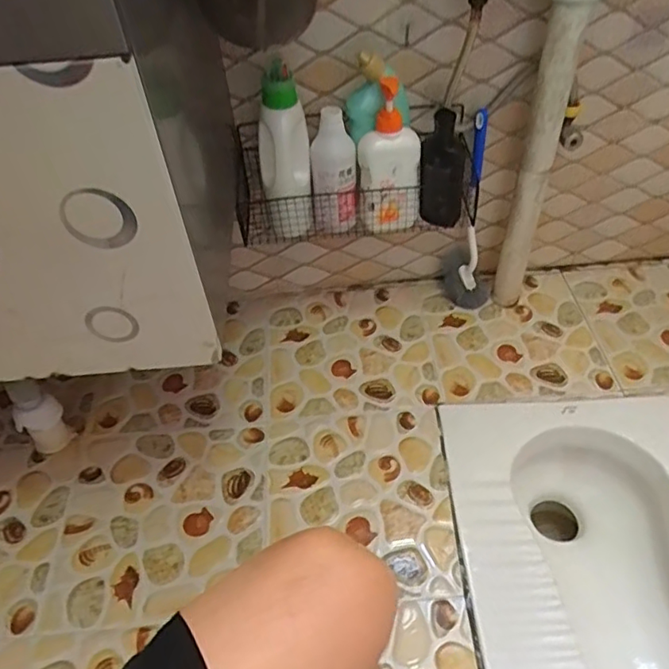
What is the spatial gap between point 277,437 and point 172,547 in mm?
225

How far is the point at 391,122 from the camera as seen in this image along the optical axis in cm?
77.1

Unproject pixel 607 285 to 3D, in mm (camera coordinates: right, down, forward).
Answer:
(532, -95, 1108)

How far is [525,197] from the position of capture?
0.905 meters

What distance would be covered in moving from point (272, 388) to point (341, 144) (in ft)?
1.384

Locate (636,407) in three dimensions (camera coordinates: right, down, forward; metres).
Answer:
(0.488, 0.118, 0.921)

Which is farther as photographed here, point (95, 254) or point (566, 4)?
point (566, 4)

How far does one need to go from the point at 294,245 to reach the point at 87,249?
1.901 ft

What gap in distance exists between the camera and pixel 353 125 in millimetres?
812

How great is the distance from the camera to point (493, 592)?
75.8 cm

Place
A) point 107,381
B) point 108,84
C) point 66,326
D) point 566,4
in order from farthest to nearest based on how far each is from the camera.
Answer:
1. point 107,381
2. point 566,4
3. point 66,326
4. point 108,84

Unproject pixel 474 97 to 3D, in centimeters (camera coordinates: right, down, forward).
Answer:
(21.3, -36.0, 86.5)

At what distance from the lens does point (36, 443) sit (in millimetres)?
930

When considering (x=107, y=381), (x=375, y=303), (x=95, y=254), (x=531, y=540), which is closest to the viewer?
(x=95, y=254)

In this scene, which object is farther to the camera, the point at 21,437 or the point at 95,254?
the point at 21,437

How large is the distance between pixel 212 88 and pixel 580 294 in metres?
0.759

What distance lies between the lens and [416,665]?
693mm

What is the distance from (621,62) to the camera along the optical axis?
84.5 centimetres

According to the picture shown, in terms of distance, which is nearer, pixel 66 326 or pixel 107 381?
pixel 66 326

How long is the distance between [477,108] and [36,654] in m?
0.977

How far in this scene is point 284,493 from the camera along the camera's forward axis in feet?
2.800

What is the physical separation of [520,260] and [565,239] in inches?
5.91

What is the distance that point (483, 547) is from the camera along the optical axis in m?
0.791
